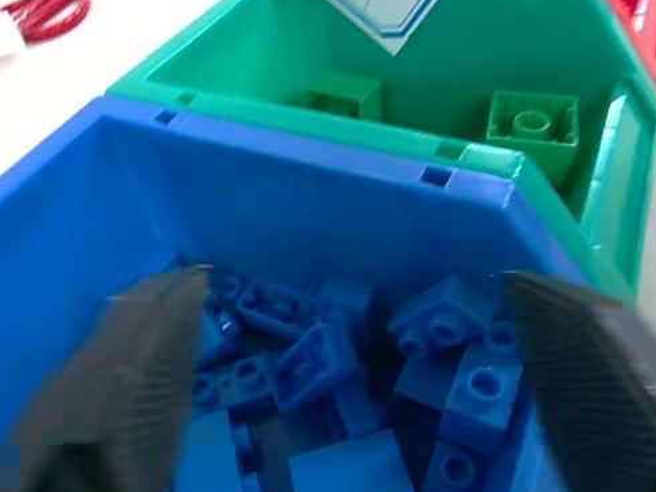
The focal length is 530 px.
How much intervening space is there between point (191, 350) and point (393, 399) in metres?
0.105

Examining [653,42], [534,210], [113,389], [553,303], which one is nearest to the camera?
[113,389]

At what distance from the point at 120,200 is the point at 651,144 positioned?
0.684 feet

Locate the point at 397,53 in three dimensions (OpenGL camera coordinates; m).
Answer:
(0.033, 0.091, -0.252)

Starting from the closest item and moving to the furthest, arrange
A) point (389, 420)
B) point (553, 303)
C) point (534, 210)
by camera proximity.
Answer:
1. point (553, 303)
2. point (534, 210)
3. point (389, 420)

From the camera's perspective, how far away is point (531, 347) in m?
0.093

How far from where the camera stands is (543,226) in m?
0.137

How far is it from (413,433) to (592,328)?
4.36 inches

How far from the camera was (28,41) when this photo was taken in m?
0.410

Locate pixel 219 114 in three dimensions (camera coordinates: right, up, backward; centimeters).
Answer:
(-3.6, 4.4, -17.6)

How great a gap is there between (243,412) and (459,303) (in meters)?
0.087

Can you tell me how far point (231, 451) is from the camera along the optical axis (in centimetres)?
17.0

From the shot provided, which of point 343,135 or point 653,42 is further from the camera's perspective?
point 653,42

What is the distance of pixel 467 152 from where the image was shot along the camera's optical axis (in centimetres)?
14.4

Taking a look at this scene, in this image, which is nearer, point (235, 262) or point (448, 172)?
point (448, 172)

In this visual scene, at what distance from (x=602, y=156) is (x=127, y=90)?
0.568 ft

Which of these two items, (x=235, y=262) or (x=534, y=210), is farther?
(x=235, y=262)

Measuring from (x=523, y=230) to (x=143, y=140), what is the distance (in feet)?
0.425

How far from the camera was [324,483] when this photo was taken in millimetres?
156

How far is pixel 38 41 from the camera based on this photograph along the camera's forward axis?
16.26 inches

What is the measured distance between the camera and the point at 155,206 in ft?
0.691

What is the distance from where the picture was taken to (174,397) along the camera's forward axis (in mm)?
78

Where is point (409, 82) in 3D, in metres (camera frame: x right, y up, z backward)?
(0.039, 0.079, -0.257)
